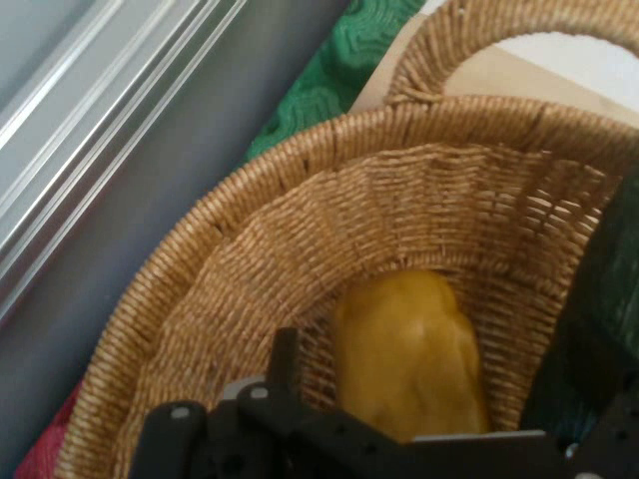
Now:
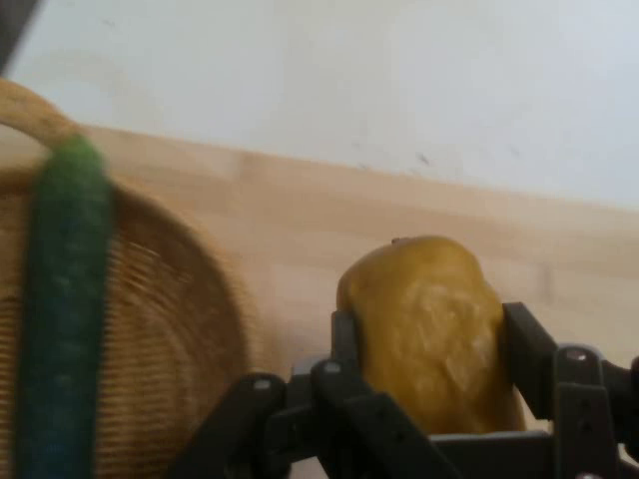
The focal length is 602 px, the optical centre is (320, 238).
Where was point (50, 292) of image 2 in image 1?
out of view
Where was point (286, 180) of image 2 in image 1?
out of view
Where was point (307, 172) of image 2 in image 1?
out of view
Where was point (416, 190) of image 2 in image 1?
out of view
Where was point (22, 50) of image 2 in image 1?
out of view
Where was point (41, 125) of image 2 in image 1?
out of view
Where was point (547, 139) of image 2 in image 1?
out of view
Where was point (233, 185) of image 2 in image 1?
out of view
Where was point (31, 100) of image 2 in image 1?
out of view
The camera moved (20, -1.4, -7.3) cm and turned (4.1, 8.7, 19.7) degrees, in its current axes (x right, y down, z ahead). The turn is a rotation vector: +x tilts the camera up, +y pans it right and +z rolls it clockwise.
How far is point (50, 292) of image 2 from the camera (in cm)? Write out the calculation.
Same point in image 1: out of view, so can't triangulate
Estimated depth ≈ 27.2 cm
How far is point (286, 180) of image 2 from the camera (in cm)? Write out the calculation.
Same point in image 1: out of view, so can't triangulate
Estimated depth ≈ 40.7 cm
